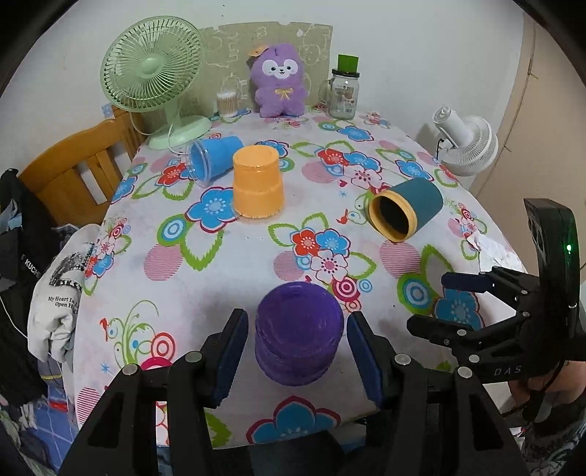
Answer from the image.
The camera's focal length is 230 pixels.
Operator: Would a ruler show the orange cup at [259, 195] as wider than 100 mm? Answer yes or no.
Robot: No
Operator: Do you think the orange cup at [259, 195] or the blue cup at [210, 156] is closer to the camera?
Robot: Comparing the orange cup at [259, 195] with the blue cup at [210, 156], the nearer to the camera is the orange cup.
